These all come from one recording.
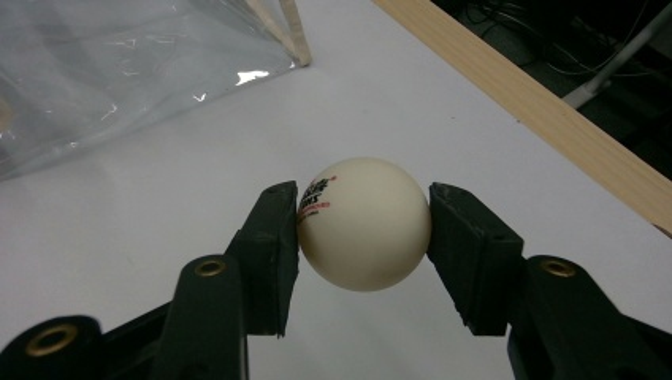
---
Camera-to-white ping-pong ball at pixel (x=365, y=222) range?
It's about 0.080 meters away.

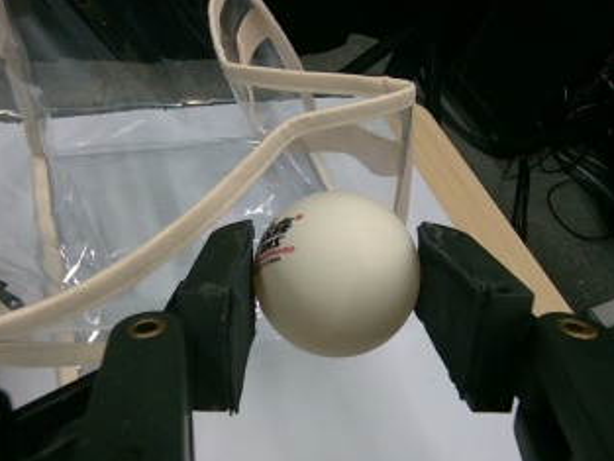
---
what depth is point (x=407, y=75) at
1.490 meters or so.

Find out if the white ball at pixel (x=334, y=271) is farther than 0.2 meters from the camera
no

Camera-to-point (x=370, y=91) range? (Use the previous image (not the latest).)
Around 0.281 meters.

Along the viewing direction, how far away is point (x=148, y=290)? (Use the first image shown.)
Approximately 0.180 meters.

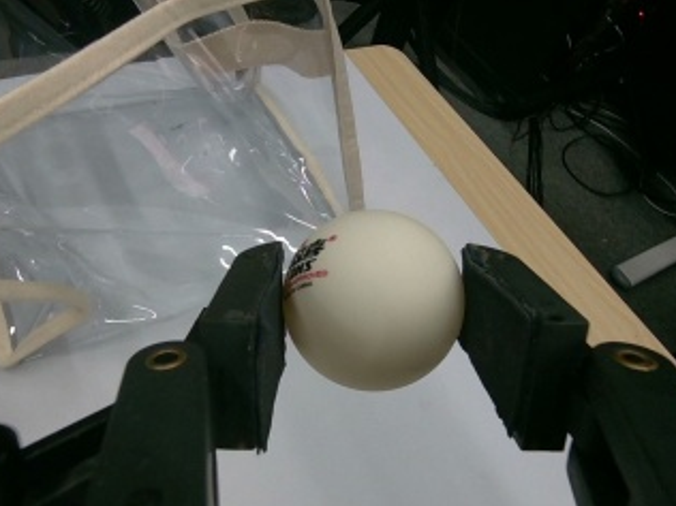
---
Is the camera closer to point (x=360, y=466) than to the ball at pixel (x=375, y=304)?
no

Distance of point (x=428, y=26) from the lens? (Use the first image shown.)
The camera is 0.374 meters from point (x=428, y=26).

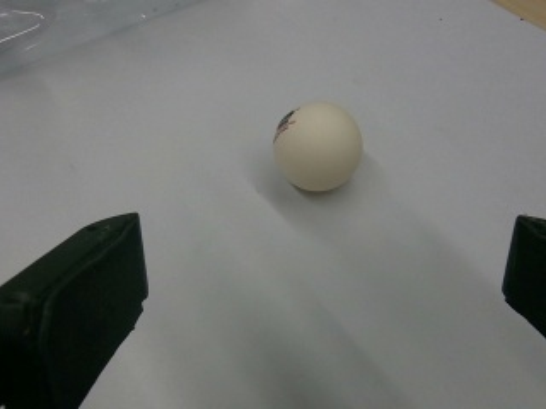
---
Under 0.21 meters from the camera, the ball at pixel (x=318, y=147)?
yes

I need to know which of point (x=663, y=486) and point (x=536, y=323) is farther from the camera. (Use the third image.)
Point (x=536, y=323) is further away.

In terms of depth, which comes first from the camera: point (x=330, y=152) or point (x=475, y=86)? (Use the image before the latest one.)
Point (x=330, y=152) is closest.

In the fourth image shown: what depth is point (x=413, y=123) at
The camera is 0.197 meters from point (x=413, y=123).

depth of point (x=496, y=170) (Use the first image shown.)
Approximately 0.256 meters.

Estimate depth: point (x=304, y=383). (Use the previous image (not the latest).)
The camera is 0.293 meters from point (x=304, y=383).

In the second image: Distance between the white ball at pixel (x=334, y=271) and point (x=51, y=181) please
They're about 0.338 meters apart.

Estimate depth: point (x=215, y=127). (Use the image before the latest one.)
Estimated at 0.397 meters.

